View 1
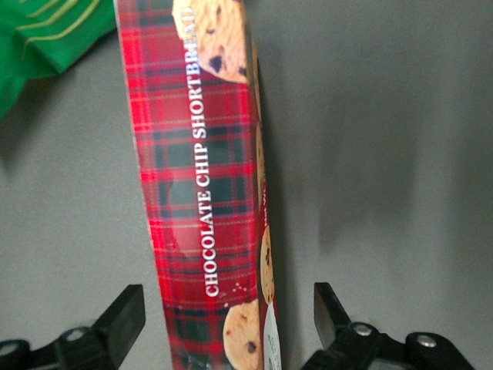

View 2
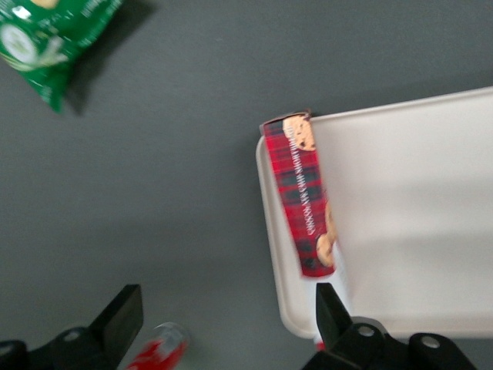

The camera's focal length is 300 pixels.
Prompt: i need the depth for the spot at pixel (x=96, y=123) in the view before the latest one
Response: Approx. 0.180 m.

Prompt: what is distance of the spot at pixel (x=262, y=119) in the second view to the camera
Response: Approx. 0.327 m.

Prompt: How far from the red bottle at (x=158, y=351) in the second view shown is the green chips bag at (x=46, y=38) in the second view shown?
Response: Approx. 0.390 m.

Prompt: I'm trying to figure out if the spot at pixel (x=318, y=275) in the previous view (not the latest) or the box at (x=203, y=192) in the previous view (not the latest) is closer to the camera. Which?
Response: The box at (x=203, y=192) in the previous view (not the latest).

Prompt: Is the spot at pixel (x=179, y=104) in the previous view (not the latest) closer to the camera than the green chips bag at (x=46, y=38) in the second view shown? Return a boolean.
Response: True

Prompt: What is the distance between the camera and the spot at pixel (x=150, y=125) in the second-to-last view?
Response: Approx. 0.096 m.

